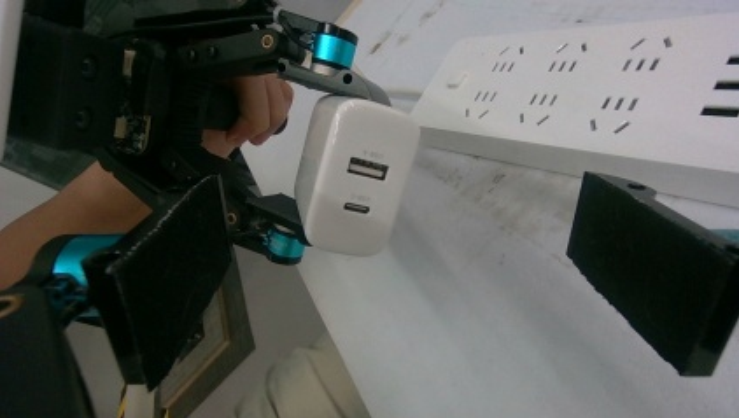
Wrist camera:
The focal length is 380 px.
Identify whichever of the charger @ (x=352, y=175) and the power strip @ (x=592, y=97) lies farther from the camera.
The power strip lies farther out.
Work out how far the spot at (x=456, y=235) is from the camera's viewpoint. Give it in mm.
255mm, roughly.
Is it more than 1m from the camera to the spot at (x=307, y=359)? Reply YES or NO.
NO
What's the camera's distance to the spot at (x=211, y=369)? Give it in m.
Around 1.479m.
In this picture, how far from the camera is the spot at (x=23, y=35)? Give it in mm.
122mm.
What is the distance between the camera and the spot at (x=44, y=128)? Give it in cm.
Approximately 12.6cm.
